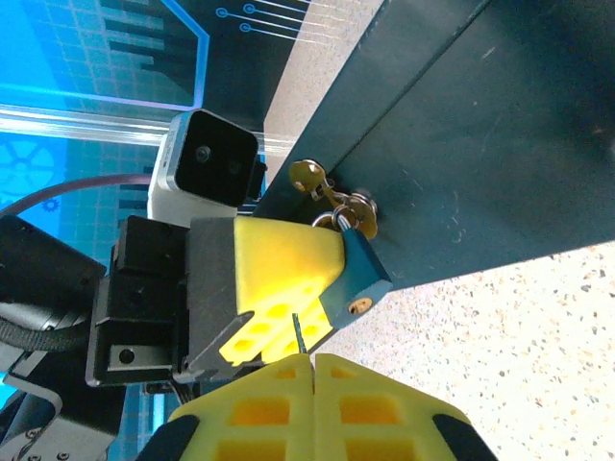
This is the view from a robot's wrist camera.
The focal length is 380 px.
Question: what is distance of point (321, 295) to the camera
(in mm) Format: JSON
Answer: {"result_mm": 129}

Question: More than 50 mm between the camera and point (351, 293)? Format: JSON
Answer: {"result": true}

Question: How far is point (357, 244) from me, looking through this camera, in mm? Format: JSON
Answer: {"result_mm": 123}

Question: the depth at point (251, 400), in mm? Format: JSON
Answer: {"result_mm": 72}

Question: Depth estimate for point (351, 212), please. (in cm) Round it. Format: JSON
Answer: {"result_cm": 14}

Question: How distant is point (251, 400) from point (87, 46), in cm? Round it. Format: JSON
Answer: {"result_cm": 74}

